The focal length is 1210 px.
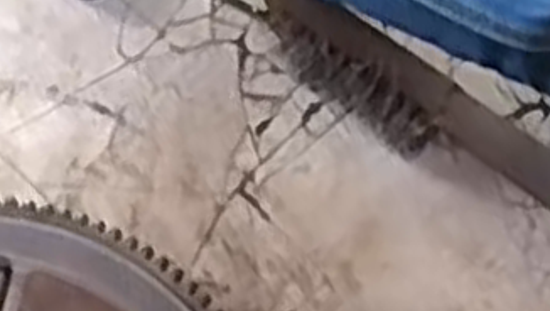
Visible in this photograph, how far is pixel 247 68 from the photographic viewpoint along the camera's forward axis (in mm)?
661

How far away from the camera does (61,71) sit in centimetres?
65.6

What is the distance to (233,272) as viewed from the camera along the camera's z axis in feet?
2.066

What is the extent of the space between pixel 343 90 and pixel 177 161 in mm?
96

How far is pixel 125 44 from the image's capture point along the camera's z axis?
26.11 inches

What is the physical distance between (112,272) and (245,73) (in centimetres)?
14.3

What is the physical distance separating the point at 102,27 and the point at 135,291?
165 millimetres

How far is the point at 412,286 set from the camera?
631 millimetres

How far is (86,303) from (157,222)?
0.225ft

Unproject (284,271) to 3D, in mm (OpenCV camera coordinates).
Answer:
(5, 60, 631)

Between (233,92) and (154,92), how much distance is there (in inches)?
1.71

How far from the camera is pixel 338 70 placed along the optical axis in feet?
2.090

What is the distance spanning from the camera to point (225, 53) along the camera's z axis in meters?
0.663

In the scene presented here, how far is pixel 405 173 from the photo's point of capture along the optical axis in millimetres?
644

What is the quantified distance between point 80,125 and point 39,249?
0.089 metres

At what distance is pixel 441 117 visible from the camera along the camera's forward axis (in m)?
0.631

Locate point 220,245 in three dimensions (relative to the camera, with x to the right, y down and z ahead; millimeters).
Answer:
(-29, 47, 634)

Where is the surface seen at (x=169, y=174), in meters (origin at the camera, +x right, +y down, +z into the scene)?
(-0.056, 0.010, 0.644)
